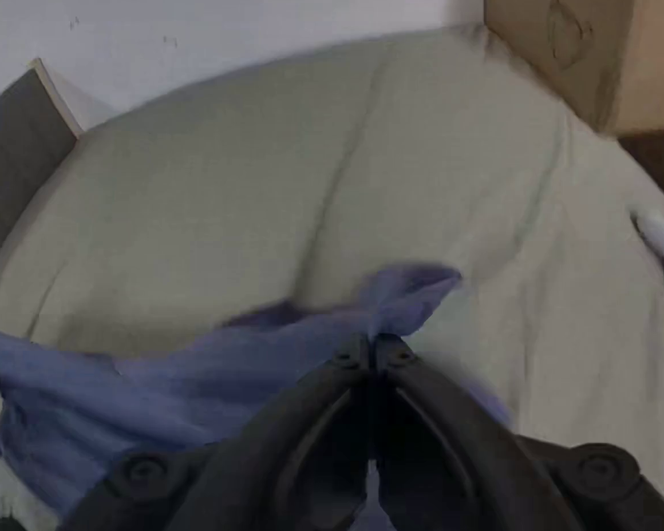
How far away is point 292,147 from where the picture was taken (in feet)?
1.599

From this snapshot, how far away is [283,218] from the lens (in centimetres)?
39.9

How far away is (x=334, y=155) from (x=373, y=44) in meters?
0.492

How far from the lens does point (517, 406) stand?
0.218m

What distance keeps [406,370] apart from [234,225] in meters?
0.369

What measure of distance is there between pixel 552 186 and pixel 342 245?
0.856 feet

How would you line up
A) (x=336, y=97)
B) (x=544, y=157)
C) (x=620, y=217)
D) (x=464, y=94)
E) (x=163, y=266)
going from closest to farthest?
(x=620, y=217) → (x=544, y=157) → (x=163, y=266) → (x=464, y=94) → (x=336, y=97)

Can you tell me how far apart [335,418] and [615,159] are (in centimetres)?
47.8

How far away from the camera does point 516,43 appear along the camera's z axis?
0.526 meters

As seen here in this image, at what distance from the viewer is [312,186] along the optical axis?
42.0 centimetres

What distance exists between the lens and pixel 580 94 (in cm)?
36.5

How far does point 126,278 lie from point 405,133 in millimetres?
460

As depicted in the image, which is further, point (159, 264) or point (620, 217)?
point (159, 264)

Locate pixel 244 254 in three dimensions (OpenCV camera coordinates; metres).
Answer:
(-0.104, -0.011, 0.382)

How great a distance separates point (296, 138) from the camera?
50.1 cm

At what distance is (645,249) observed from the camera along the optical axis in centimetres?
23.9

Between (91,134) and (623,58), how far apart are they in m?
1.477

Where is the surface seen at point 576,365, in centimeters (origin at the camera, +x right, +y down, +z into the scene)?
(19.9, 9.5, 21.6)

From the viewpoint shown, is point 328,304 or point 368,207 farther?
point 368,207

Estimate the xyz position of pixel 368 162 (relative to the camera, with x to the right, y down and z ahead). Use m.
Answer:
(0.048, -0.138, 0.420)

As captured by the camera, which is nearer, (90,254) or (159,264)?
(159,264)

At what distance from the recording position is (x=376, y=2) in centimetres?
66.9

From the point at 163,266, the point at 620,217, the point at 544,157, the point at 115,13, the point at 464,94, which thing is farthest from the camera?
the point at 115,13
